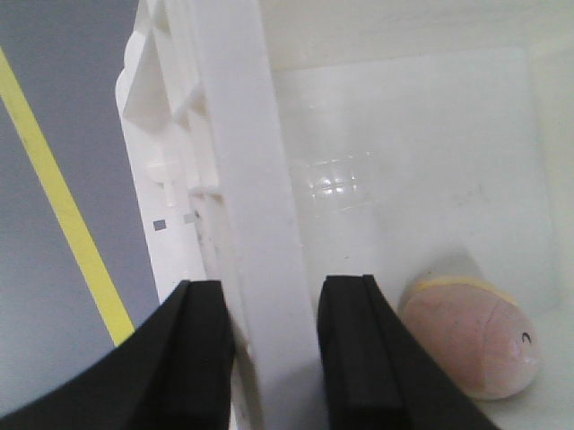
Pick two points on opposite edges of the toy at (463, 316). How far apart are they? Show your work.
True size ~ 12.0 cm
Edges: (424, 271), (524, 388)
Apparent size = sqrt((524 - 424)**2 + (388 - 271)**2) = 154 px
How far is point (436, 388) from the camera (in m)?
0.07
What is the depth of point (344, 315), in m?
0.09
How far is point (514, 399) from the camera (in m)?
0.28
